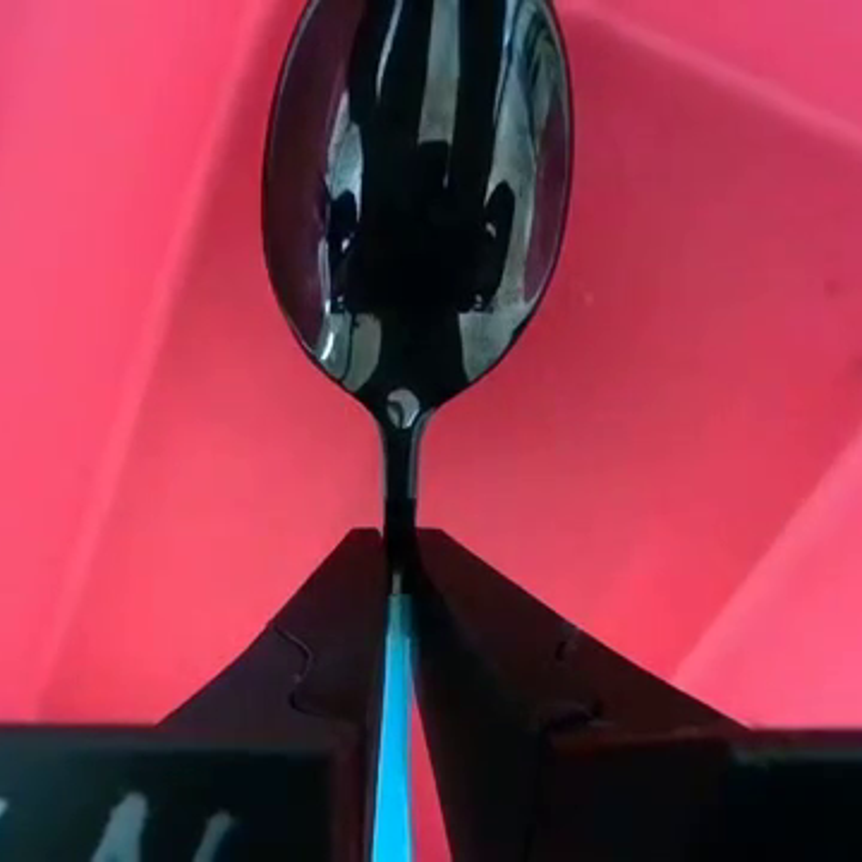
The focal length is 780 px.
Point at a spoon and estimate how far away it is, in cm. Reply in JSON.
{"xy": [417, 130], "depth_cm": 8.6}
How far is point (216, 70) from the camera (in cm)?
11.1
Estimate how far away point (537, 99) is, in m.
0.085
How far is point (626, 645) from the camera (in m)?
0.138
